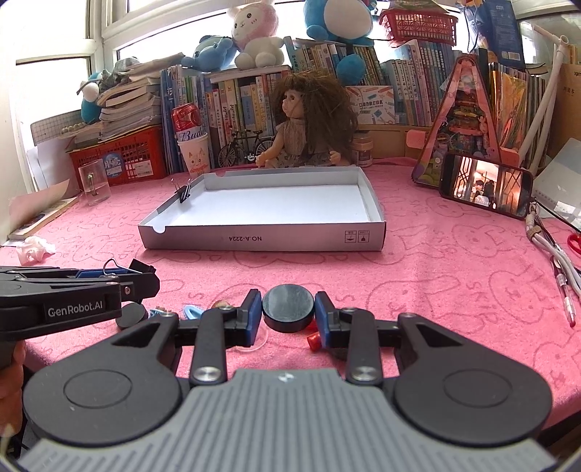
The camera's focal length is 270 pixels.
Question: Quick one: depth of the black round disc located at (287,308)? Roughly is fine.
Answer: about 131mm

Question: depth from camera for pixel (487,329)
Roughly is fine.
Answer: about 167mm

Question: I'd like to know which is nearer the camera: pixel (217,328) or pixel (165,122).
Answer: pixel (217,328)

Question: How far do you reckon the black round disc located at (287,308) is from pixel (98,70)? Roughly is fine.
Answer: about 1165mm

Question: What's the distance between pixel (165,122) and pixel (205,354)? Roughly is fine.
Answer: about 731mm

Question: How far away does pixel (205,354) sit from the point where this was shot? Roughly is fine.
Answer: about 65mm

